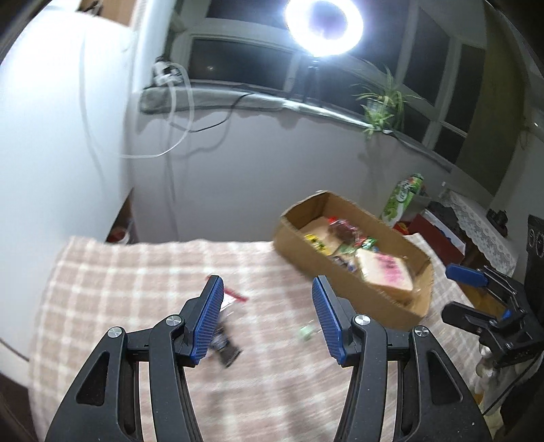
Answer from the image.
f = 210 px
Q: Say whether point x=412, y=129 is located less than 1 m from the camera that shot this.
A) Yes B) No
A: B) No
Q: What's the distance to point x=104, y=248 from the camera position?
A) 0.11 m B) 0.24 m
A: B) 0.24 m
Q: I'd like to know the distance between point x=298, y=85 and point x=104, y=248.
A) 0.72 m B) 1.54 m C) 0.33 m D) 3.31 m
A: A) 0.72 m
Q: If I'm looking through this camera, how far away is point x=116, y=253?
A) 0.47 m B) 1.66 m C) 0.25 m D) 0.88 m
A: C) 0.25 m
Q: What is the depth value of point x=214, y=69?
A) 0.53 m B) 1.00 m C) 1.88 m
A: B) 1.00 m
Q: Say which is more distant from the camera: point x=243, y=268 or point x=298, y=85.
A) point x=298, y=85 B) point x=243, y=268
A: A) point x=298, y=85
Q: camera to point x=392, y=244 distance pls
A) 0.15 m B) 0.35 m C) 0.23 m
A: B) 0.35 m
